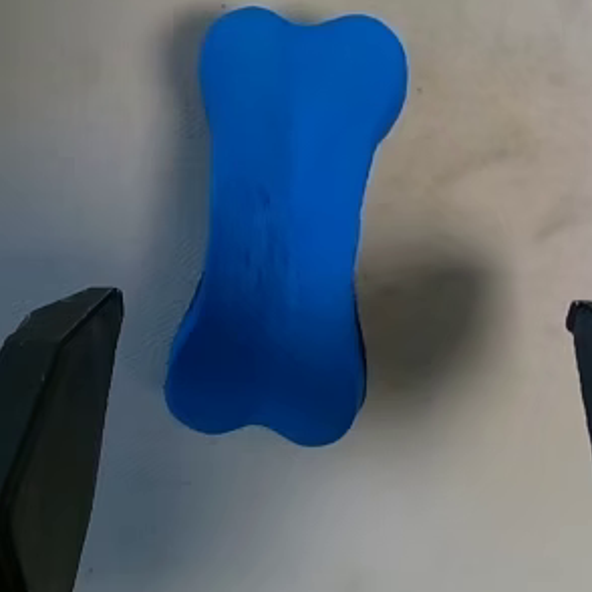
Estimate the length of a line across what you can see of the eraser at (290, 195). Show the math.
True size ≈ 6.5 cm
Endpoints: (266, 427), (309, 23)
Apparent size = √((309 - 266)² + (427 - 23)²) = 406 px
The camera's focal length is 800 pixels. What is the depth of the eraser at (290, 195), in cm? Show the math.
Distance from the camera = focal length · true size / apparent size = 800 · 6.5 / 406 = 12.8 cm
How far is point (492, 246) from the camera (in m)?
0.143
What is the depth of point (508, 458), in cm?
14.6
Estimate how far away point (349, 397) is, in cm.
12.8
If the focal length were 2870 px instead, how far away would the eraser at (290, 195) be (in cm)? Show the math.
Distance from the camera = focal length · true size / apparent size = 2870 · 6.5 / 406 = 45.9 cm
